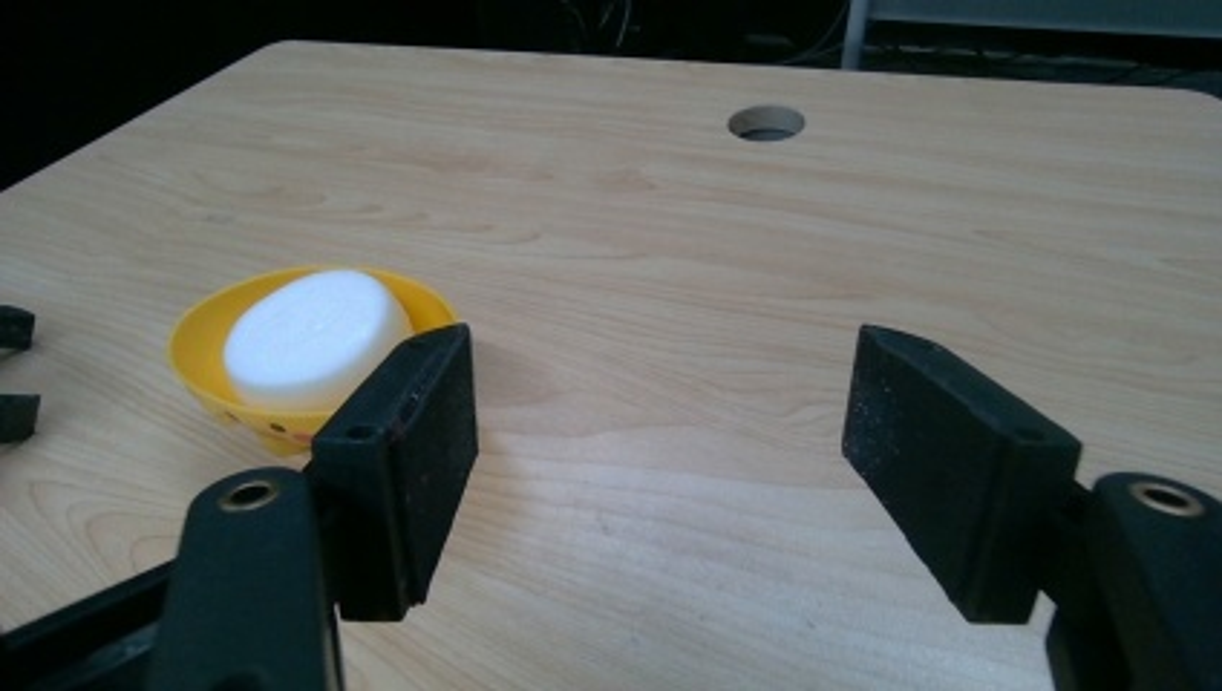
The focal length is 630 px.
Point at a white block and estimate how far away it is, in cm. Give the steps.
Position in the image: (315, 335)
Edge pixels: (248, 402), (372, 278)
Apparent span = √((372 − 248)² + (402 − 278)²) = 175 px
Actual span ≈ 6.2 cm
Depth = focal length × actual span / apparent span = 630 × 6.2 / 175 = 22.3 cm
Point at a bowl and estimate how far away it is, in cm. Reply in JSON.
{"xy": [206, 349], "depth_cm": 25.0}
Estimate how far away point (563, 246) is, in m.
0.35
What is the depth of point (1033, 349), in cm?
25.8
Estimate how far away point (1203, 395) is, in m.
0.23
